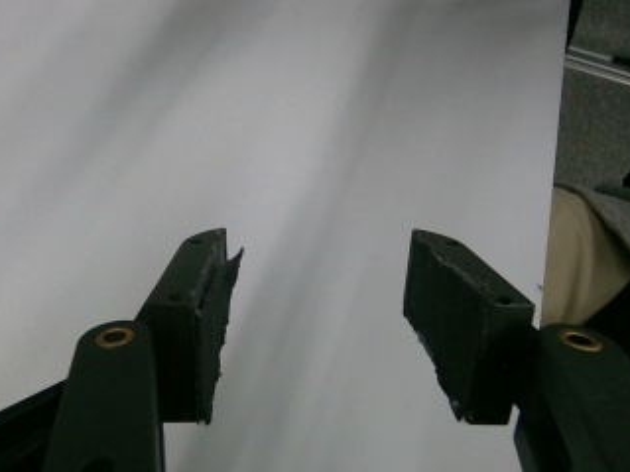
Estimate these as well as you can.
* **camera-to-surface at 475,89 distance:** 27.7 centimetres
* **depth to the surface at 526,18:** 31.1 centimetres
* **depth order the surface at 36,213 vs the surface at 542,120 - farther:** the surface at 542,120
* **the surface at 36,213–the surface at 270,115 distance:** 13.8 centimetres
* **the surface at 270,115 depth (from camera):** 25.1 centimetres
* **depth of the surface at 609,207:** 37.4 centimetres
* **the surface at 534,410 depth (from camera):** 6.9 centimetres
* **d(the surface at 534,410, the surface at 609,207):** 37.3 centimetres
